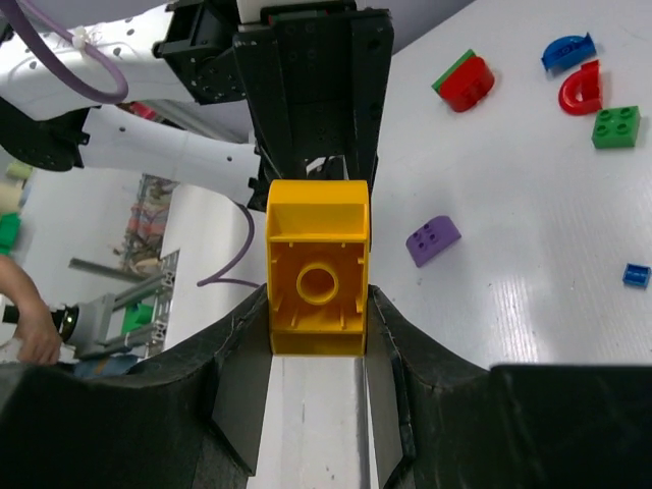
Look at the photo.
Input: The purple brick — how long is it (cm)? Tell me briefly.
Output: I'd guess 5.9 cm.
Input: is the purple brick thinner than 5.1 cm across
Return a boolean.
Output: true
